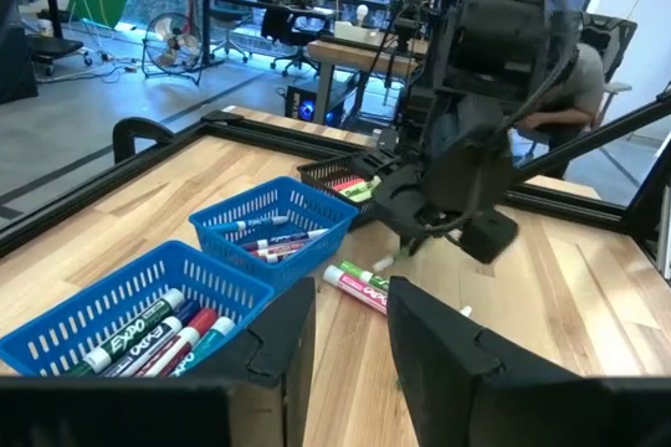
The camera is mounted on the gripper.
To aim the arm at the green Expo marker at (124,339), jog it 15.8 centimeters left and 13.1 centimeters down.
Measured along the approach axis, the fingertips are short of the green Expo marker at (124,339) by 16.2 centimeters.
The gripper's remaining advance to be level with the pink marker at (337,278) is 27.4 centimeters.
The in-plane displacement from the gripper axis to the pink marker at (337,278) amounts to 1.0 centimeters right and 13.5 centimeters down.
